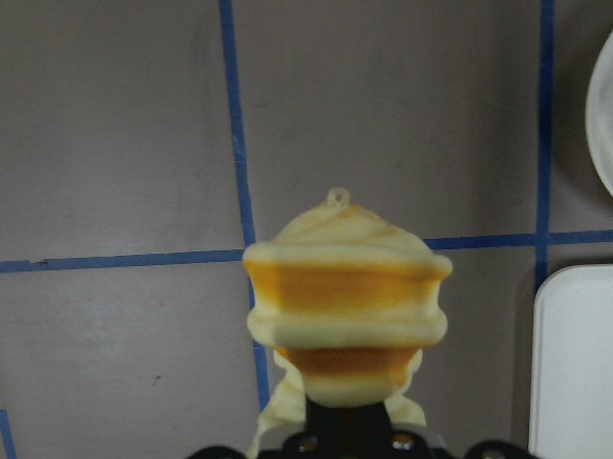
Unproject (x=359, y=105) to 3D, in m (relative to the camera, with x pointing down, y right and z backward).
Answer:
(-0.096, 0.041, -0.377)

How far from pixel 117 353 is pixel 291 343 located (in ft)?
1.159

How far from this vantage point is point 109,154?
0.393m

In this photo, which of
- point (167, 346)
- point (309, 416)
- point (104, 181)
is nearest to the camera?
point (309, 416)

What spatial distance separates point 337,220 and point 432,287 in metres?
0.033

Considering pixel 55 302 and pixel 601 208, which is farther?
pixel 55 302

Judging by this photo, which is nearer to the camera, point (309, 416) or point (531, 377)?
point (309, 416)

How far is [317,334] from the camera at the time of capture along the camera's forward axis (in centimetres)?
12.9

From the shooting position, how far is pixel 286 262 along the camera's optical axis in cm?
12.8

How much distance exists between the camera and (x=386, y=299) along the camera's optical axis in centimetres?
13.2

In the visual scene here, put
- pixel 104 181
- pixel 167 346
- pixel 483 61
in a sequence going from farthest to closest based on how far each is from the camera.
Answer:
1. pixel 167 346
2. pixel 104 181
3. pixel 483 61

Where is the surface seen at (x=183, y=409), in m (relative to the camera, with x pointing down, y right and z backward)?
(0.163, -0.111, -0.441)

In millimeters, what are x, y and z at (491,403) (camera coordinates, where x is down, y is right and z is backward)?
(153, 162, -428)

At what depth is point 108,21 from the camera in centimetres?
37.1

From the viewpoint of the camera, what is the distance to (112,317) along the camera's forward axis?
42.4 cm

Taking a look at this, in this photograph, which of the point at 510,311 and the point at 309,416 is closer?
the point at 309,416

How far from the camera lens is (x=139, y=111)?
0.385 meters

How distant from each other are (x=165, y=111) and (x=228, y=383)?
23.9cm

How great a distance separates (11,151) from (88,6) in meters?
0.133

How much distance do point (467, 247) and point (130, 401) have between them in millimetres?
326

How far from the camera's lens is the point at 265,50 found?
1.218ft

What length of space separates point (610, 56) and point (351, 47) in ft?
0.612

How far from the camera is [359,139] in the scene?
38.3 cm
